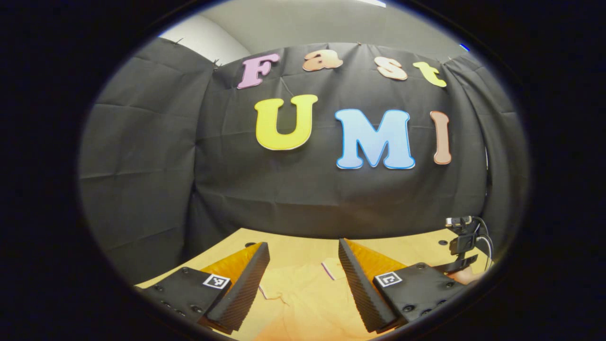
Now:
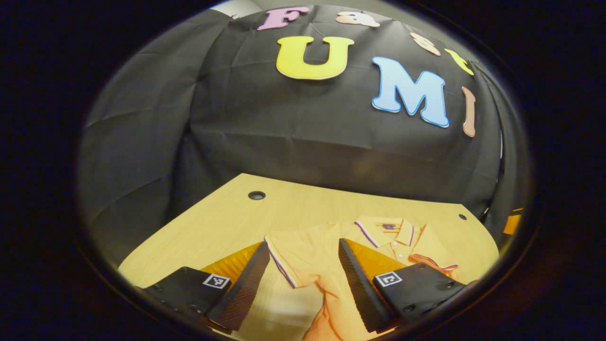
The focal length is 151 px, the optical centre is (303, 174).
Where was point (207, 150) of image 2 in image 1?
[213, 209]
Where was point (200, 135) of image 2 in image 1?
[206, 196]
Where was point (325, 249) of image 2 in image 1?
[292, 284]
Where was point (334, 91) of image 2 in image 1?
[305, 156]
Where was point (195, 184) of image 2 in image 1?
[206, 234]
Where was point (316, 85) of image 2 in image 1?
[290, 153]
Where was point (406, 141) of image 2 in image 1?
[372, 191]
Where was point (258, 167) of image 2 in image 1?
[253, 224]
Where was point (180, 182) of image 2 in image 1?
[193, 232]
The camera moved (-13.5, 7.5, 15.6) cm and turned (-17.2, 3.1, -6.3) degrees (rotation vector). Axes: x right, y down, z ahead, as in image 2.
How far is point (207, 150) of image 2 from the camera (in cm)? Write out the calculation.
In image 1: (213, 209)
Lens distortion: too large to triangulate
Depth by eye ~ 67.3 cm
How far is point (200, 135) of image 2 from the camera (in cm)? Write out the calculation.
In image 1: (206, 196)
Lens distortion: too large to triangulate
Depth by eye ~ 65.4 cm
